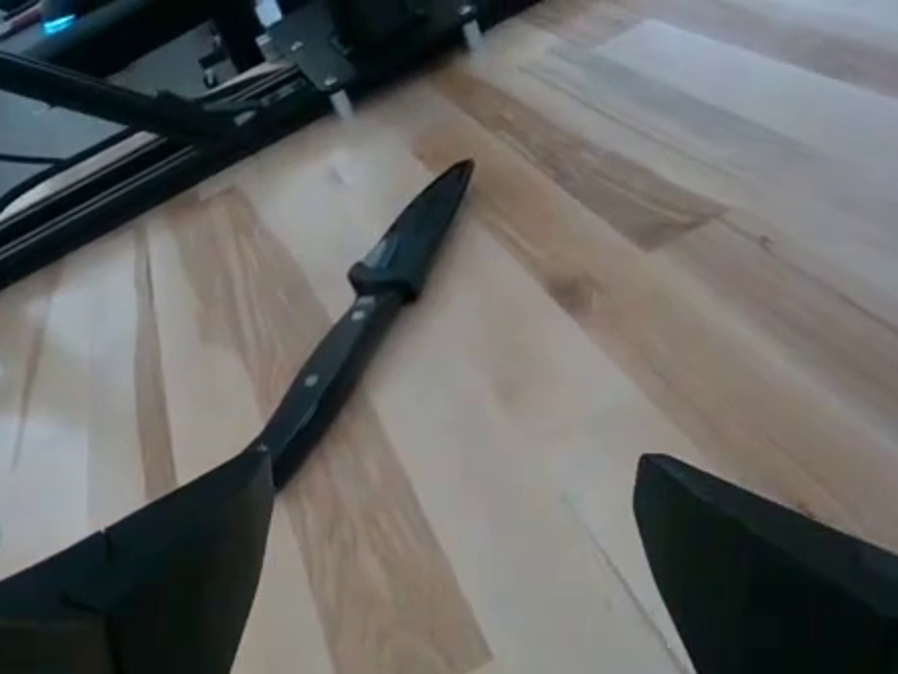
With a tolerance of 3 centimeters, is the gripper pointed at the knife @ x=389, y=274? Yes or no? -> Yes.
